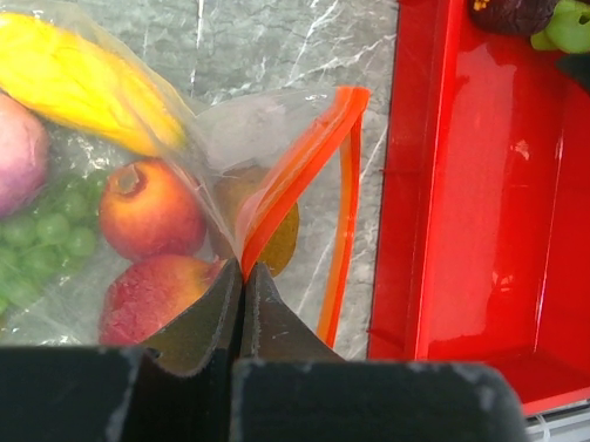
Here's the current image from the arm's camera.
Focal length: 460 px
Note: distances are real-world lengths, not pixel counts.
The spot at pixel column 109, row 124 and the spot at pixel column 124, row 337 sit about 11.4 centimetres from each other.
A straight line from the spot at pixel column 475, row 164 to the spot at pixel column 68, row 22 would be 38.5 centimetres long.
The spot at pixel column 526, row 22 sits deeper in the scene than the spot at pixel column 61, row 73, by 18.0 centimetres.
